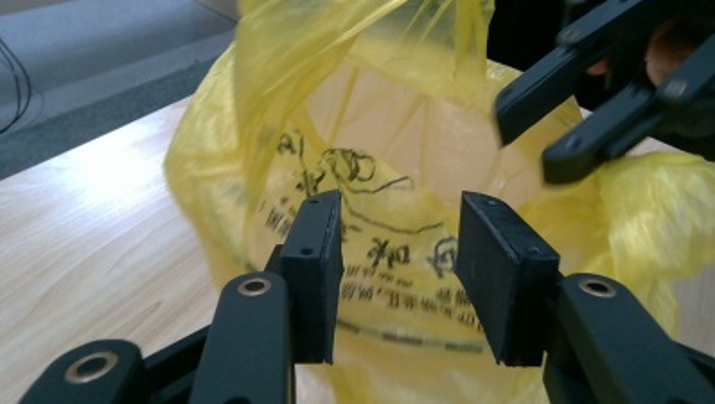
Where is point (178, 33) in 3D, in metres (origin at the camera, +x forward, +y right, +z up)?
(1.812, -0.831, 0.787)

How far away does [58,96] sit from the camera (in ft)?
4.638

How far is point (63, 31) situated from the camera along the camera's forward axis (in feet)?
5.592

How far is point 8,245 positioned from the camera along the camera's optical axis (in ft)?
0.921

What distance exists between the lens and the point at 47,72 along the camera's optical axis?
149.7cm

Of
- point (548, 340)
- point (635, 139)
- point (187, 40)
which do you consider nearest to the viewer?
point (548, 340)

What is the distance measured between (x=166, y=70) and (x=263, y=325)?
180.0 cm

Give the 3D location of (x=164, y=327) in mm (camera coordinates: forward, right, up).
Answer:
(253, -125, -81)

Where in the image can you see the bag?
(390, 166)

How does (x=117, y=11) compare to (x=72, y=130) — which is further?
(x=117, y=11)

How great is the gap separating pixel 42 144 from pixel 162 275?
1.320m

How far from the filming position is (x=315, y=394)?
0.768 ft

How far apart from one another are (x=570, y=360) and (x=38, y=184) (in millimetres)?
394

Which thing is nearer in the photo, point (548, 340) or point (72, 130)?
point (548, 340)

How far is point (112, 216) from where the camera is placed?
1.007 feet

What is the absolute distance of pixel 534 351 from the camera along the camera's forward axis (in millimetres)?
75

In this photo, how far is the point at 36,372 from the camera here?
0.229 meters

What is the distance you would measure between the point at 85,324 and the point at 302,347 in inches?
9.45
